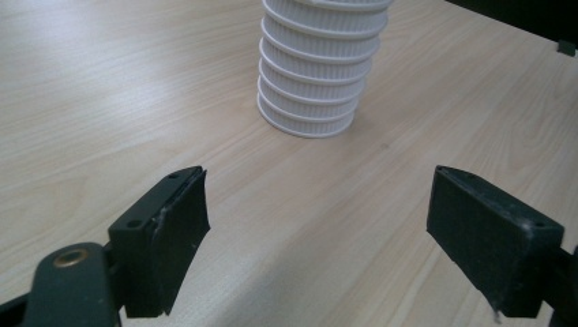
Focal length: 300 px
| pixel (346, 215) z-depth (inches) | 7 |
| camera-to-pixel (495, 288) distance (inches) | 3 |
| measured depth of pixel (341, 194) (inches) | 7 |
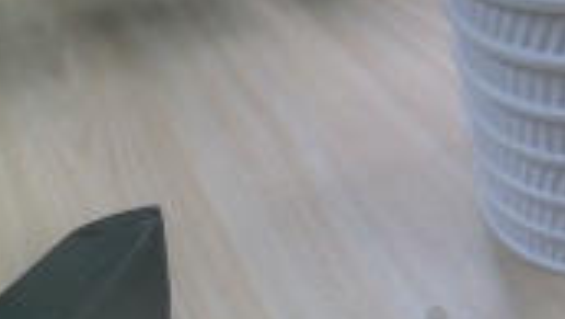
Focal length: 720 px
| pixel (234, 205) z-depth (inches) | 10 |
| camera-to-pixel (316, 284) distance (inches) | 9 |
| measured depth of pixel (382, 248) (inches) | 9 |
